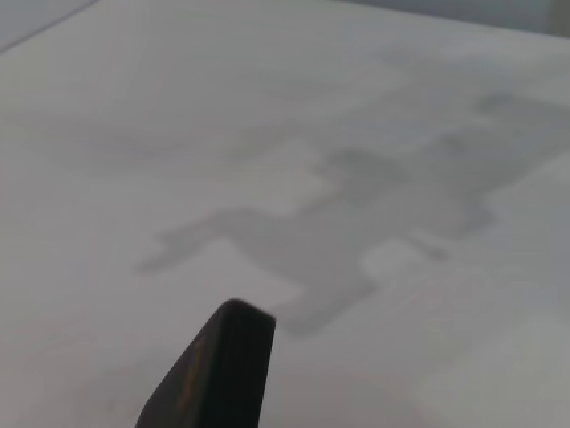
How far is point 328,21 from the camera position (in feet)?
2.360

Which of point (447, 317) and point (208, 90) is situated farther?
point (208, 90)

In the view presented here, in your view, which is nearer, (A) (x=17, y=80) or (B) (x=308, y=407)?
(B) (x=308, y=407)

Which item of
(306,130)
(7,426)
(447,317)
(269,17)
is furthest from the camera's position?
(269,17)

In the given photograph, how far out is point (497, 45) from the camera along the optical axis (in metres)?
0.707

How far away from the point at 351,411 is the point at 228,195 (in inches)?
6.56

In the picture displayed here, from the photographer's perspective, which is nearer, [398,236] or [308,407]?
[308,407]

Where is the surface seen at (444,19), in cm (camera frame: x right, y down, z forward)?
(15.0, -18.3, 76.3)

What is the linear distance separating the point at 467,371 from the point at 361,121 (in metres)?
0.241

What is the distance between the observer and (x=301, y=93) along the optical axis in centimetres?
58.2

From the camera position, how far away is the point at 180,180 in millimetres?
458

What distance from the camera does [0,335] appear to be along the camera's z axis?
1.102 feet

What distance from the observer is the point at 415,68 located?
645 millimetres

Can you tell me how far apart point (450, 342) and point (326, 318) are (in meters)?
0.055

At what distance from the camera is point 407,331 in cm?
36.6

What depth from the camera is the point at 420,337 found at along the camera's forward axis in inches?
14.35

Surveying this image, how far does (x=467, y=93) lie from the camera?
24.01 inches

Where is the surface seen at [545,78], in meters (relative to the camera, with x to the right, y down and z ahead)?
(0.206, -0.108, 0.652)

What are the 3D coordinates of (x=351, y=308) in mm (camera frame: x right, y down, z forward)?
(31, 44, 377)

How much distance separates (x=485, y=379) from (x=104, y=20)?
457 millimetres

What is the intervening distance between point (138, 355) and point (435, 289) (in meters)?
0.148

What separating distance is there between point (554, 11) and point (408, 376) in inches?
22.12

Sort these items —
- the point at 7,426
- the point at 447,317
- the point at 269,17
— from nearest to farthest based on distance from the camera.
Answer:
the point at 7,426 → the point at 447,317 → the point at 269,17
